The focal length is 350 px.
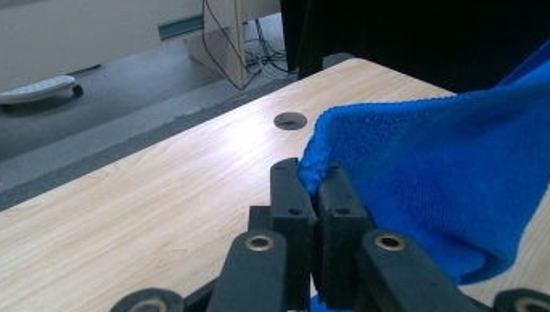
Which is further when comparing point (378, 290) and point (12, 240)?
point (12, 240)

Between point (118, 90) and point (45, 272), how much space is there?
1647 mm

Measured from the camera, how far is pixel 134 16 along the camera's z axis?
1339mm

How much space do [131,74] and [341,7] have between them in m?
1.18

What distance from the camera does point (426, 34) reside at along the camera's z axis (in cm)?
123.2

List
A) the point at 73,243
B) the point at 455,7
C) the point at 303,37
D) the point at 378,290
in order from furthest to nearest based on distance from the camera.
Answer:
1. the point at 303,37
2. the point at 455,7
3. the point at 73,243
4. the point at 378,290

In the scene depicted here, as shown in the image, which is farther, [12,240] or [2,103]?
[2,103]

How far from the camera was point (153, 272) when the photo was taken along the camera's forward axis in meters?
0.32

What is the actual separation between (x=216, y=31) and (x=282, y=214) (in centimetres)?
180.8

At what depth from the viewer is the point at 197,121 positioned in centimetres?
156.8

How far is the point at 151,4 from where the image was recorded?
1.35m

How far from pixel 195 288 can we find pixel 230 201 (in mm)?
110

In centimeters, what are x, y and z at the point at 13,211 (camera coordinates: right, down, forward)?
(-29.8, 6.3, 38.8)

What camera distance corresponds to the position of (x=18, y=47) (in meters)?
1.16

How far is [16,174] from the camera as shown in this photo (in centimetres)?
132.0

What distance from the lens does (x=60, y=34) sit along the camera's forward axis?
1217mm

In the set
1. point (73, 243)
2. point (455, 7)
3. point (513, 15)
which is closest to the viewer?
point (73, 243)

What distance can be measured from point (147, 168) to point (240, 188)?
13.0 centimetres

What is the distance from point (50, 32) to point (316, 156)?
1418 millimetres

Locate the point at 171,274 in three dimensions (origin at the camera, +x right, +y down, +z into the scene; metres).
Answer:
(-0.098, 0.111, 0.323)

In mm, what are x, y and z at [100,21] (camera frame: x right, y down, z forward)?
(-640, -491, 1277)

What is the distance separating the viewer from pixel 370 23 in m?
1.41

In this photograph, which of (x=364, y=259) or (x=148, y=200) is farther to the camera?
(x=148, y=200)
